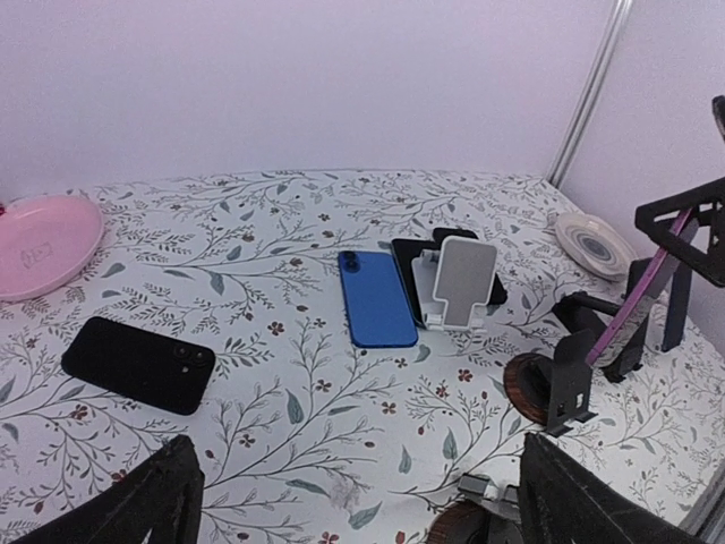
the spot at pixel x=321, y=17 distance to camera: 48 cm
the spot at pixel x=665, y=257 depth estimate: 20 cm
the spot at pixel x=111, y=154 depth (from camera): 49 cm
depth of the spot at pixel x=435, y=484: 28 cm
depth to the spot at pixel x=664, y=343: 43 cm
